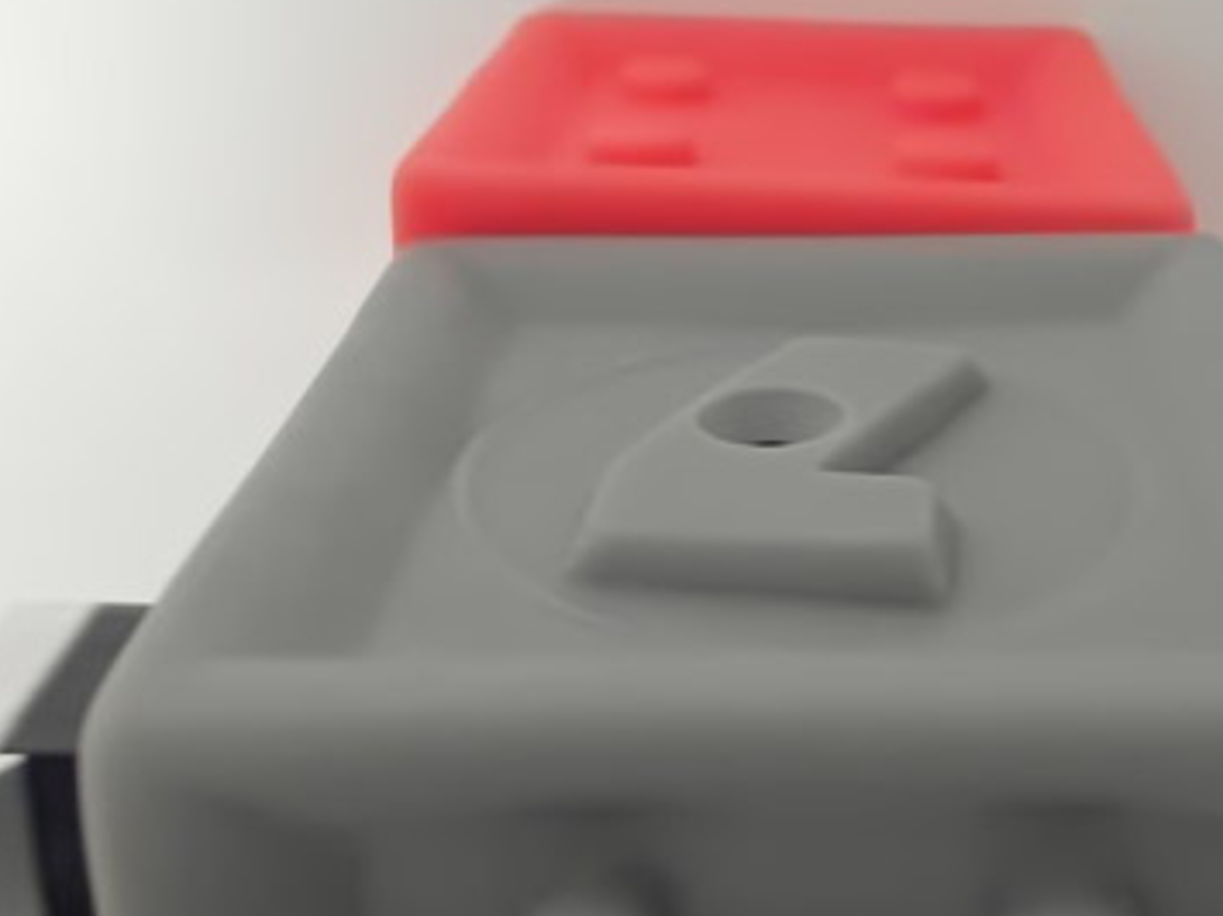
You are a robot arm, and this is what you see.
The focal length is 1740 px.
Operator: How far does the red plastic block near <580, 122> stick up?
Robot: 5.1 cm
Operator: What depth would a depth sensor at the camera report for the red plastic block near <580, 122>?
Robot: 13.1 cm
